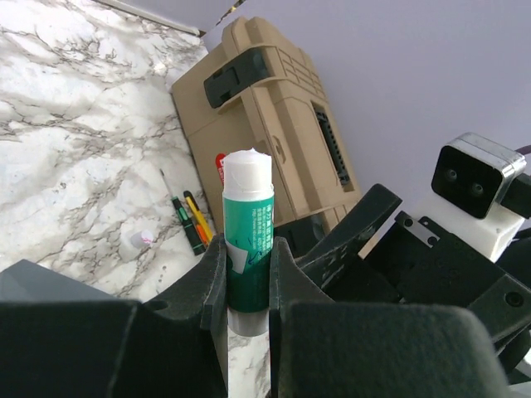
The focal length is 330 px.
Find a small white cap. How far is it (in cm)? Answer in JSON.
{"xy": [246, 323], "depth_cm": 12.9}
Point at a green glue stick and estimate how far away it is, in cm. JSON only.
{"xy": [247, 188], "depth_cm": 11.5}
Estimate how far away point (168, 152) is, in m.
0.545
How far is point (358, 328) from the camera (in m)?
0.032
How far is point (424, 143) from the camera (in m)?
0.642
